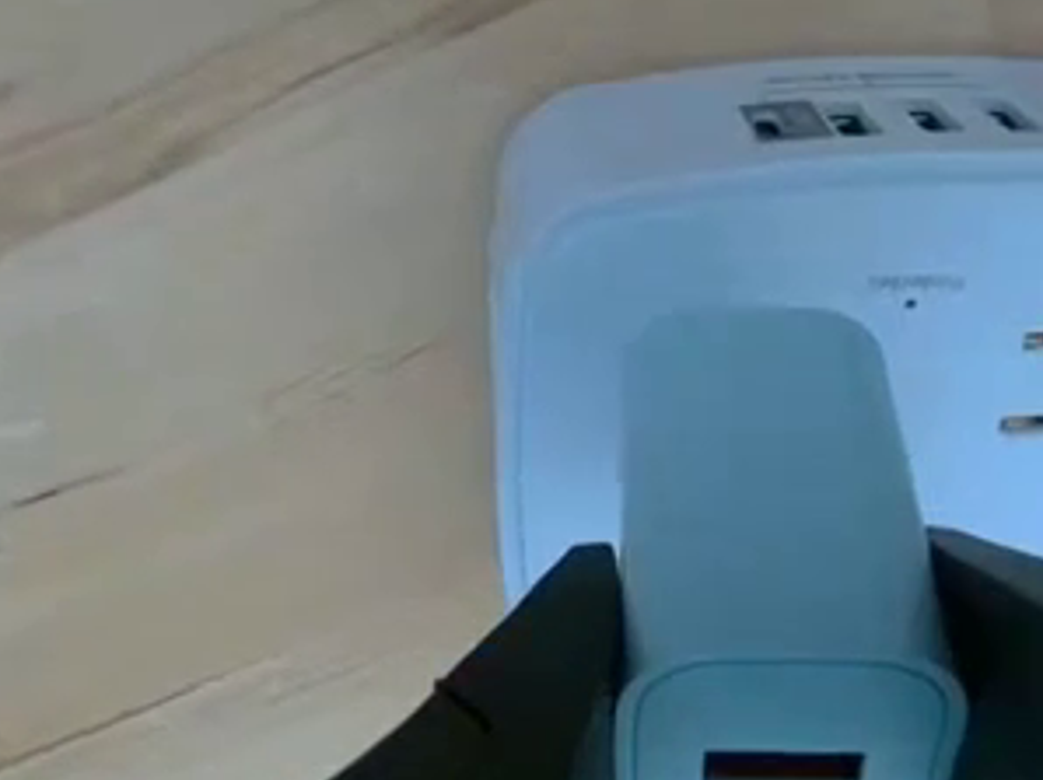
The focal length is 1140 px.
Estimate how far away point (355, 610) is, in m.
0.204
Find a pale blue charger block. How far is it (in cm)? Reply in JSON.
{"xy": [782, 561], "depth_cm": 8.8}
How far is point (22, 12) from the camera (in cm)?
14.3
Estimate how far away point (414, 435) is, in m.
0.185
